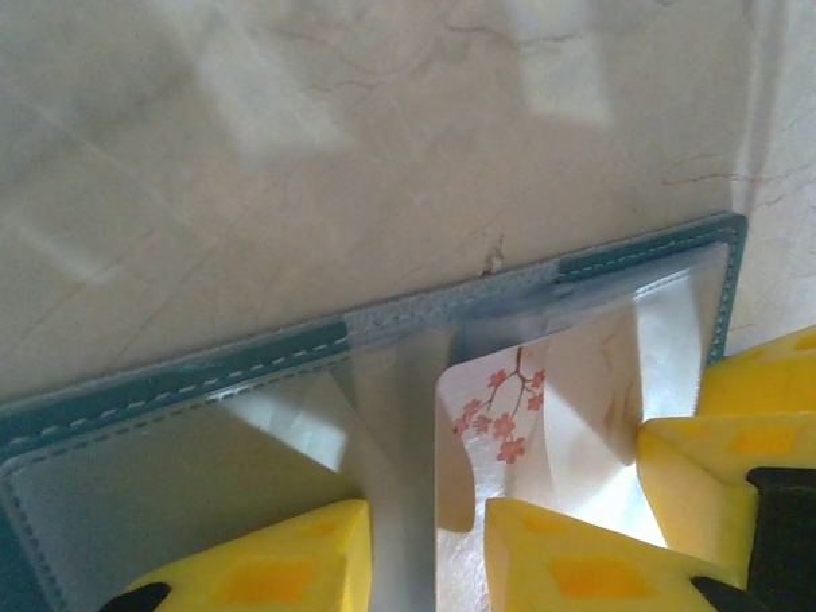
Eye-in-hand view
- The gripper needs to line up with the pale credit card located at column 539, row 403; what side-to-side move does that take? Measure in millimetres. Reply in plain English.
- To line the gripper up with the pale credit card located at column 539, row 403, it needs to move 21 mm right.
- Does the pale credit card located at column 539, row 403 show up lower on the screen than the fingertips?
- No.
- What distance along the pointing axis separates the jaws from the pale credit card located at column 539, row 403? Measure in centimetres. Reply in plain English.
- The along-axis distance from the fingertips to the pale credit card located at column 539, row 403 works out to 1.5 cm.
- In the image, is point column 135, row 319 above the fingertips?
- Yes.
